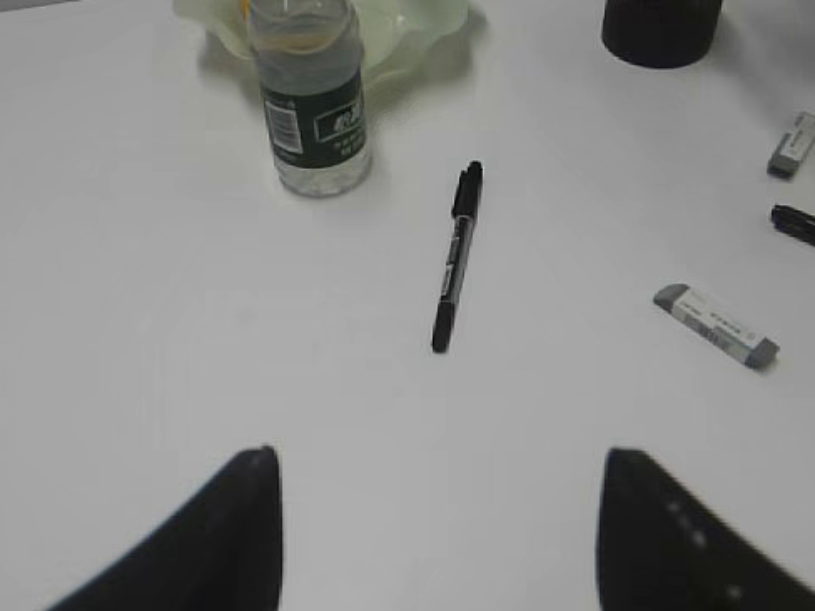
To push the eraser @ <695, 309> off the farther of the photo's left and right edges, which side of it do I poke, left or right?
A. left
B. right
B
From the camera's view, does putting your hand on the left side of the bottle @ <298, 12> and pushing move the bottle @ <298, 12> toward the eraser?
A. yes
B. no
A
